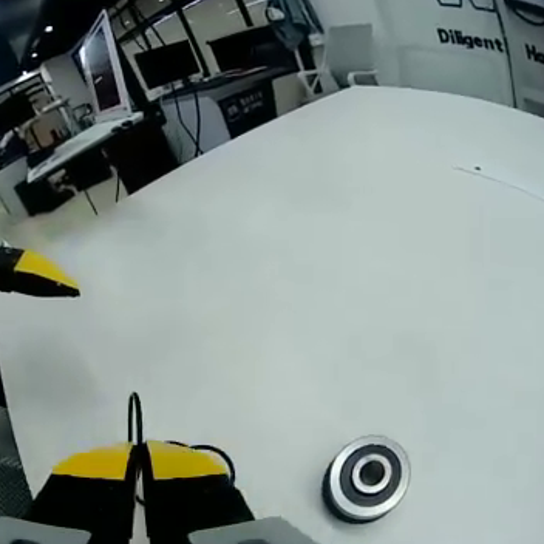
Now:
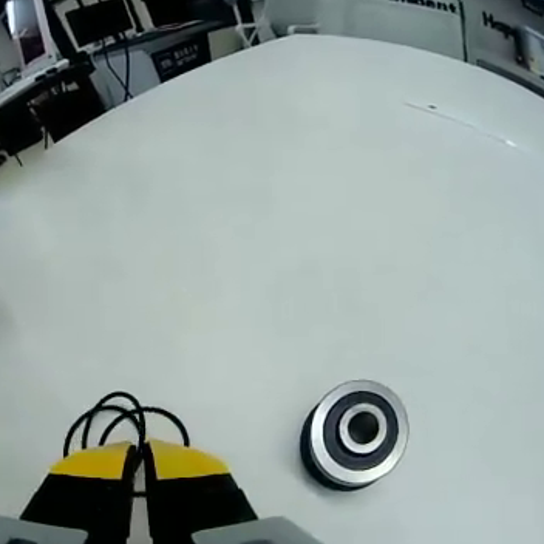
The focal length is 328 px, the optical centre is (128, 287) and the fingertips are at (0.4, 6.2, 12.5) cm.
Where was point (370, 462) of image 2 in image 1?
[376, 501]
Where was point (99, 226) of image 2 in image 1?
[168, 285]
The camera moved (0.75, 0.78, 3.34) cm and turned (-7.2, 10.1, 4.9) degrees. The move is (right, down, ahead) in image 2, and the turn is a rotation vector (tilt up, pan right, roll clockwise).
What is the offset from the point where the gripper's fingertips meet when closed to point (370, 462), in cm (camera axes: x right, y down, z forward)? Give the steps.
Match in image 1: (376, 501)
Lens distortion: too large to triangulate
Depth ≈ 7.8 cm
Right of the camera ≈ 8.3 cm
Down from the camera ≈ 6.1 cm
From the fingertips = (right, down, depth) - fingertips = (8.3, 6.1, 7.8) - (0.4, 6.2, 12.5) = (7.9, -0.1, -4.7) cm
Would the fingertips close on that exact spot? no
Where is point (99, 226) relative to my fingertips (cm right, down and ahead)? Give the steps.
Match in image 1: (168, 285)
Lens distortion: too large to triangulate
Depth ≈ 26.7 cm
Right of the camera = (x - centre x) * depth / focal length = (99 - 128) * 26.7 / 328 = -2.4 cm
Down from the camera = (y - centre y) * depth / focal length = (226 - 287) * 26.7 / 328 = -5.0 cm
From the fingertips = (right, down, depth) - fingertips = (-2.4, -5.0, 26.7) - (0.4, 6.2, 12.5) = (-2.8, -11.2, 14.2) cm
Would the fingertips close on that exact spot? no
